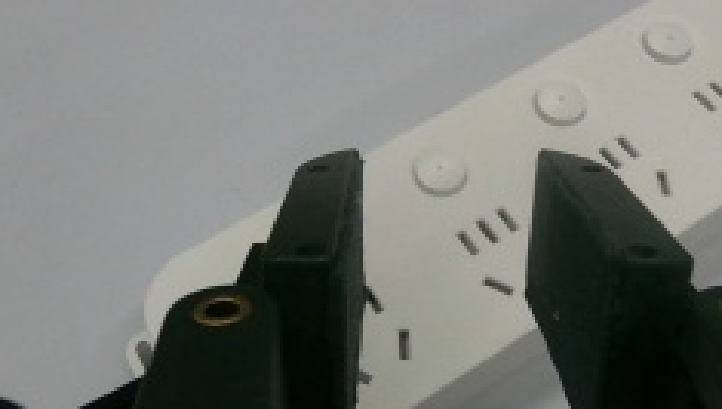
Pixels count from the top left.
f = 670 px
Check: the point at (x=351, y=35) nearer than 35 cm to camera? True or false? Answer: true
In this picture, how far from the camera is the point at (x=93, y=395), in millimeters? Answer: ~196 mm
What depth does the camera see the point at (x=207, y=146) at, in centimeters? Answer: ~24.0 cm
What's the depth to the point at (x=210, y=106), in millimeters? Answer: ~249 mm
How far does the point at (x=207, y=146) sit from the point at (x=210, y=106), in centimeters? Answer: ~1.8 cm
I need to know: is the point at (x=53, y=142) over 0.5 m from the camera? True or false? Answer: false
